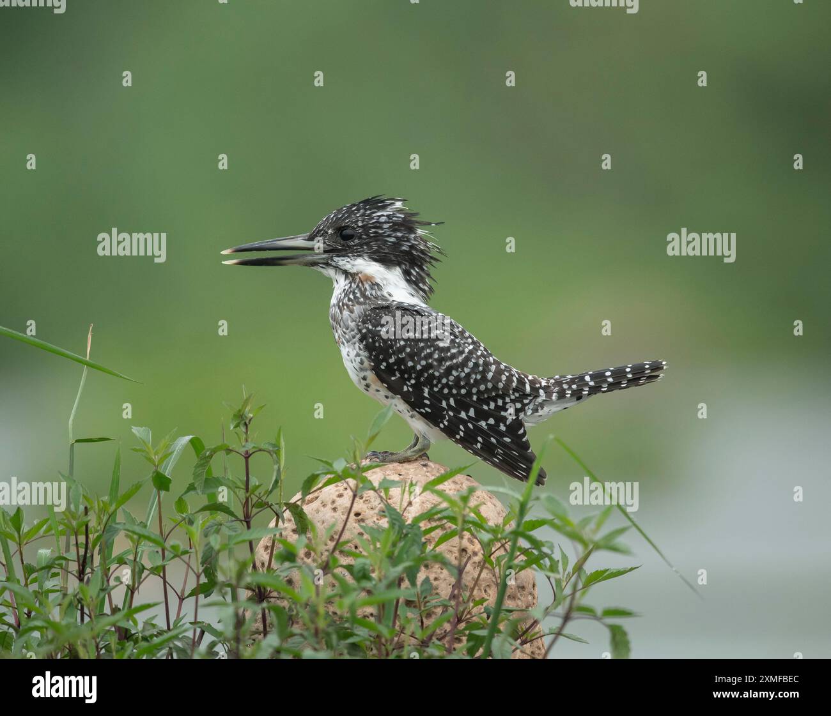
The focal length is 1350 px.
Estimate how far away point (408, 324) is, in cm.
152.1
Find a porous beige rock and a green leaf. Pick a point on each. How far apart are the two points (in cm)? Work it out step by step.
Porous beige rock: at (410, 508), depth ≈ 125.0 cm
Green leaf: at (629, 517), depth ≈ 91.5 cm
Gap in the image plane ≈ 15.3 cm
Depth gap = 125.0 - 91.5 = 33.5 cm
Total distance = √(gap in the image plane² + depth gap²) = √(15.3² + 33.5²) = 36.8 cm
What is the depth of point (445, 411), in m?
1.50
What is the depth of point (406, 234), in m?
1.59
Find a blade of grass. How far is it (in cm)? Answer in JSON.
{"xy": [511, 554], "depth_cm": 93.4}
